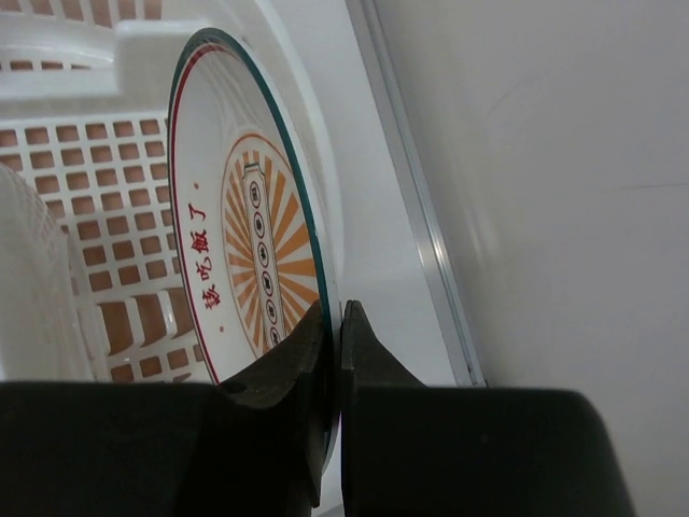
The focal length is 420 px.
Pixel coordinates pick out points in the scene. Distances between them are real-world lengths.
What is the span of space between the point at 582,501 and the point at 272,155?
0.527 ft

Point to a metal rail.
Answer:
[415,215]

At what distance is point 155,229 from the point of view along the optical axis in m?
0.372

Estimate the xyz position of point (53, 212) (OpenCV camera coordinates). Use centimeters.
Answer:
(-24.7, -3.5, 34.3)

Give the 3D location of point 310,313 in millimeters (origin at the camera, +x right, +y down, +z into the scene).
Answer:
(-13, 17, 125)

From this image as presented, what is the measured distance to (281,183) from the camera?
16.9 cm

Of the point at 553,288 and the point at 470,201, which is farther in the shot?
the point at 470,201

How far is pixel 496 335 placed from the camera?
20.13 inches

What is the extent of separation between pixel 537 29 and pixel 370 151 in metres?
0.203

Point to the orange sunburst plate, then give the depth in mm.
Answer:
[253, 248], 209 mm

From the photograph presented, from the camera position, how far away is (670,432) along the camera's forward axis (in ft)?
1.162

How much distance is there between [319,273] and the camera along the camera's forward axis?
0.425ft

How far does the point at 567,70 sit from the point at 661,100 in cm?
8.5

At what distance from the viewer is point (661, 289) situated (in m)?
0.336

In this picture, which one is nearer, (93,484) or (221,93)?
(93,484)

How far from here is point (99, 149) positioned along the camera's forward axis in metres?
0.366

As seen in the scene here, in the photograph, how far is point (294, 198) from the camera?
0.532 ft

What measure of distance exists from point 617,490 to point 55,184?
42.2 centimetres

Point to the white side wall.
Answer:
[538, 162]

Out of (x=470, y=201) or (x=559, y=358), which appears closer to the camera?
(x=559, y=358)
